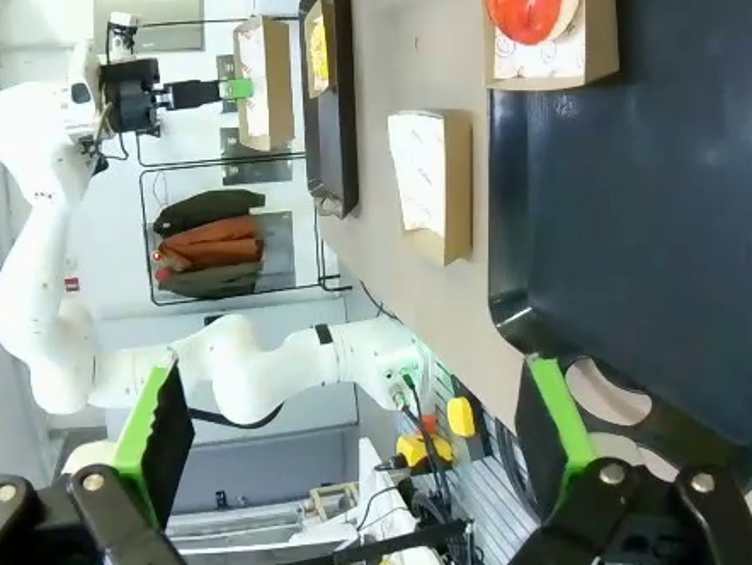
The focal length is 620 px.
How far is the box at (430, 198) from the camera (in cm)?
63.7
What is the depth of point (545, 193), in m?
0.439
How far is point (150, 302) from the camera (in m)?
4.390
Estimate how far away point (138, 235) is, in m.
4.334
